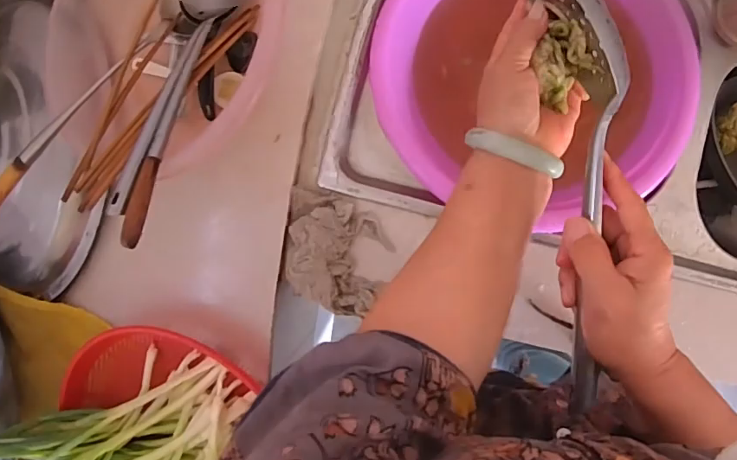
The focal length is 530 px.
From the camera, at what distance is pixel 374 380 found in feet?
0.995

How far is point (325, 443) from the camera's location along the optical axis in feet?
0.795

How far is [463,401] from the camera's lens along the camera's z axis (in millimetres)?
313

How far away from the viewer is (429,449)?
0.289m

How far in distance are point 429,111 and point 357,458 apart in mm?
426

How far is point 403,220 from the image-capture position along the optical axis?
0.555m

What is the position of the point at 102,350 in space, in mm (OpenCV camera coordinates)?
(-335, 146, 590)

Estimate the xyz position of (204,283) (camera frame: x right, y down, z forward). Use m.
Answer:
(-0.193, 0.061, 0.597)

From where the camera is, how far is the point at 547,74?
1.201ft

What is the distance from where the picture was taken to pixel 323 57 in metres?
0.555

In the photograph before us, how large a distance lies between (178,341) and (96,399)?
6.72 inches

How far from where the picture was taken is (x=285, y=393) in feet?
1.018

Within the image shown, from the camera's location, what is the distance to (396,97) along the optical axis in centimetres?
55.3

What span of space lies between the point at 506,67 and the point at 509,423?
0.847 ft

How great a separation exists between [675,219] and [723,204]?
15.5cm

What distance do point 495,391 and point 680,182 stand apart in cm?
31.1

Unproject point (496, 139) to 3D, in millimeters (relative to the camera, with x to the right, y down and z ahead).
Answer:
(87, -63, 356)
